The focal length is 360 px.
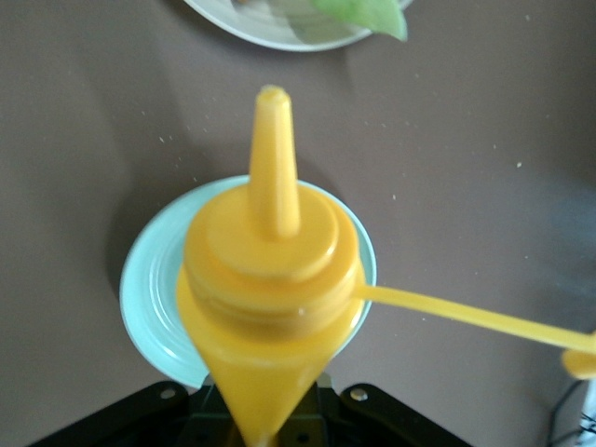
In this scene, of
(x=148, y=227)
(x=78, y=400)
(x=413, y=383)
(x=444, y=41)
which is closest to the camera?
(x=148, y=227)

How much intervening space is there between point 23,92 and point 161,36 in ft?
0.294

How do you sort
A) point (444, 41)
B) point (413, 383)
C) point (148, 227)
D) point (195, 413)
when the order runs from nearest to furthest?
point (195, 413)
point (148, 227)
point (444, 41)
point (413, 383)

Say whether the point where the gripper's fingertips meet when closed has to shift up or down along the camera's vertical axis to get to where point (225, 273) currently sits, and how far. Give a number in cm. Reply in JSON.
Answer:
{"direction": "up", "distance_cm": 4.2}

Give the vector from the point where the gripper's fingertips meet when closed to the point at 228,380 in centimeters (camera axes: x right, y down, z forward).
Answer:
(-1.2, -1.1, -5.2)

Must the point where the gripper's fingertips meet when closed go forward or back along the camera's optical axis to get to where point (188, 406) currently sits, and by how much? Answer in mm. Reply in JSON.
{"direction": "back", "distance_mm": 53}

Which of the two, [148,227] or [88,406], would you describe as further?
[88,406]

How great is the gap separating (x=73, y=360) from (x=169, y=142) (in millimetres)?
202

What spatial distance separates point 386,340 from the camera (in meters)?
0.377

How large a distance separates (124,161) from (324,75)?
152 millimetres

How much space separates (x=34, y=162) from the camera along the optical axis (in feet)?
0.762

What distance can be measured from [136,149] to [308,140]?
0.399ft

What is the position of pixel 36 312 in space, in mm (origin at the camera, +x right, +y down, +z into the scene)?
(-201, 67, 272)

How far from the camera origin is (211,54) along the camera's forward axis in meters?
0.234

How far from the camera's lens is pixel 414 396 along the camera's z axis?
16.78 inches

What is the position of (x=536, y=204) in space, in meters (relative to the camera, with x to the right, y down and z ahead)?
(0.235, -0.021, 0.355)

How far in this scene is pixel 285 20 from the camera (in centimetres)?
22.5

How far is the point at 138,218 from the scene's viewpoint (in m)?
0.261

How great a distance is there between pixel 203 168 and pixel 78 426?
18.9 cm

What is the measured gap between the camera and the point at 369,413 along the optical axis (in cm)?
10.1

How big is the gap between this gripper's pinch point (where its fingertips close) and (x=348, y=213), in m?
0.157

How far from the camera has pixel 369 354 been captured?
1.241ft

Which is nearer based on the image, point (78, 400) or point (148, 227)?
point (148, 227)

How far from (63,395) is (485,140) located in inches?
16.78

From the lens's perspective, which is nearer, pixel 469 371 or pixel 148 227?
pixel 148 227

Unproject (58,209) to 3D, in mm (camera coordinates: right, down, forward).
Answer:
(-167, -11, 247)

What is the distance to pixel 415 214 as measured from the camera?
1.061 ft
